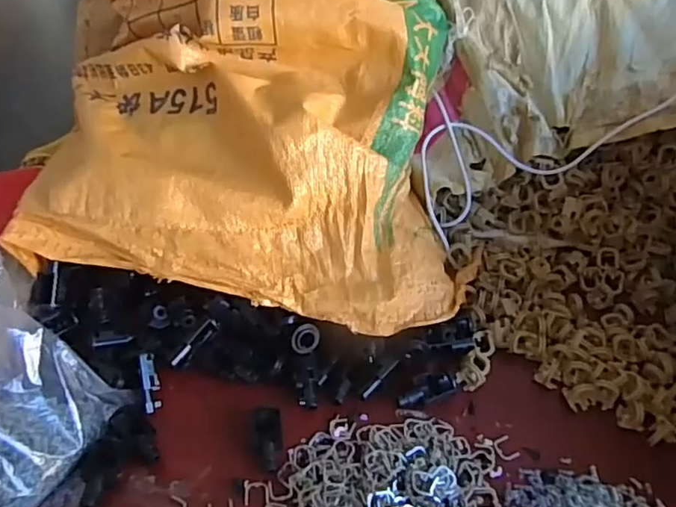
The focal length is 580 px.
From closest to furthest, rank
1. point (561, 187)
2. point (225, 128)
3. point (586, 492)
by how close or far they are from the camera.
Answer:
1. point (586, 492)
2. point (225, 128)
3. point (561, 187)

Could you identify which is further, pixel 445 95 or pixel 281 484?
pixel 445 95

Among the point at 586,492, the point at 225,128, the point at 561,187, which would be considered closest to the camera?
the point at 586,492

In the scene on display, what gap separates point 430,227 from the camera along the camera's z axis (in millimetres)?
566

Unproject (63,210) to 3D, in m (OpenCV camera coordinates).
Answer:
(-0.244, -0.038, 0.514)

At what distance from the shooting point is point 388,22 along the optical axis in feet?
1.740

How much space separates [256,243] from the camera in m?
0.515

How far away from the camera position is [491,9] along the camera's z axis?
59.4cm

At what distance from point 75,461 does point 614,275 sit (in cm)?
53.7

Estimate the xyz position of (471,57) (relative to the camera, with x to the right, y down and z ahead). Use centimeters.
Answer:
(13.4, -19.7, 59.5)

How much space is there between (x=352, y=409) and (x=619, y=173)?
0.372 m

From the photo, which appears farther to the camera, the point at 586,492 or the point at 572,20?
the point at 572,20

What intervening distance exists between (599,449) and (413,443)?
15.7 cm

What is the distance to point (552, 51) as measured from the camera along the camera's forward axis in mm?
579

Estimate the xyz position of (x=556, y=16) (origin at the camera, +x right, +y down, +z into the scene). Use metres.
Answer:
(0.211, -0.229, 0.573)

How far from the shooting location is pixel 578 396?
51.8 cm

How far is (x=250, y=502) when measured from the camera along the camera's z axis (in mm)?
451

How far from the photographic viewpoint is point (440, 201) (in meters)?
0.621

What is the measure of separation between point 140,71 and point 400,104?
27.3 centimetres

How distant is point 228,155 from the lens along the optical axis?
0.537m

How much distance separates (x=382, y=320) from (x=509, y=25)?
1.072ft

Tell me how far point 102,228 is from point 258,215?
0.445ft

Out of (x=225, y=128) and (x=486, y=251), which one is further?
(x=486, y=251)
